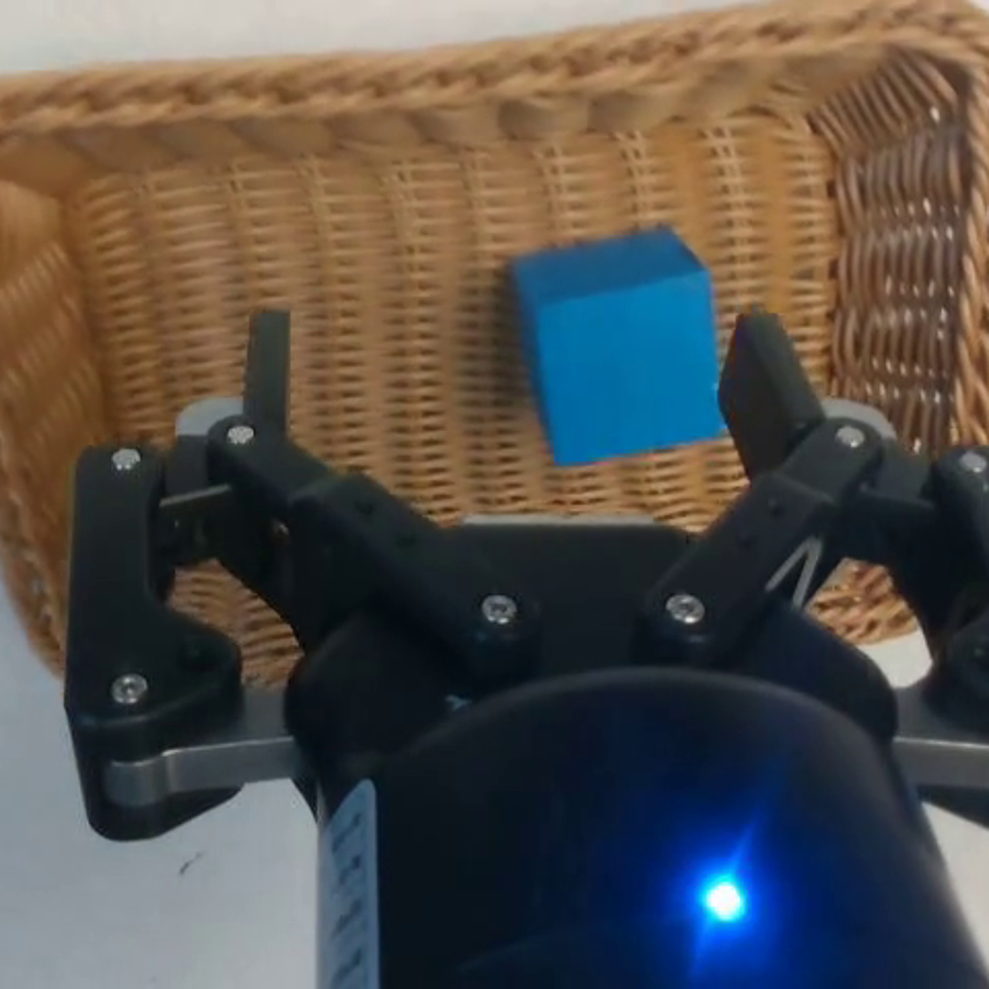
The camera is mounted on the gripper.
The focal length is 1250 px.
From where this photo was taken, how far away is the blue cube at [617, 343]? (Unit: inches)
Roughly 13.9 inches from the viewpoint.
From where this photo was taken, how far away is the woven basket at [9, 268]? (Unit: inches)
Roughly 14.1 inches from the viewpoint.
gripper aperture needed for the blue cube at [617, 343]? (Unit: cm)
Close to 5.2 centimetres.
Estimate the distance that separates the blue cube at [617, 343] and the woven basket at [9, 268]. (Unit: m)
Around 0.173 metres.
